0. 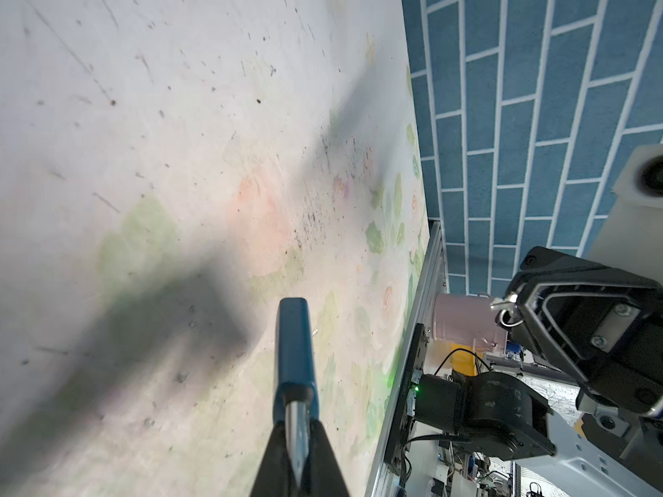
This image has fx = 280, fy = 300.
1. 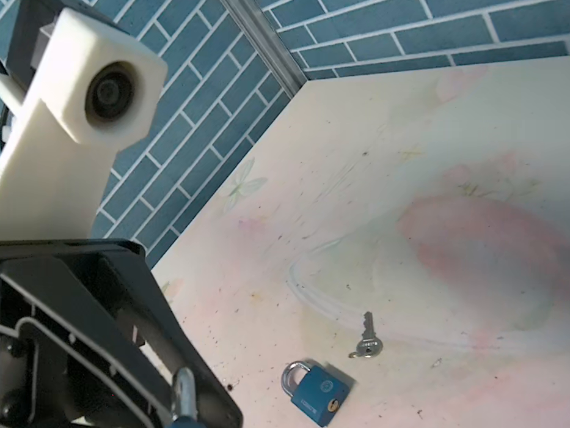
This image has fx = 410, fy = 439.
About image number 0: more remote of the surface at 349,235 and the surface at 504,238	surface at 504,238
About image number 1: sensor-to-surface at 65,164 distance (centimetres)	12.1
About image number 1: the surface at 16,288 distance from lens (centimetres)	9.9
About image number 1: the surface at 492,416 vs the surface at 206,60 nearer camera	surface at 492,416
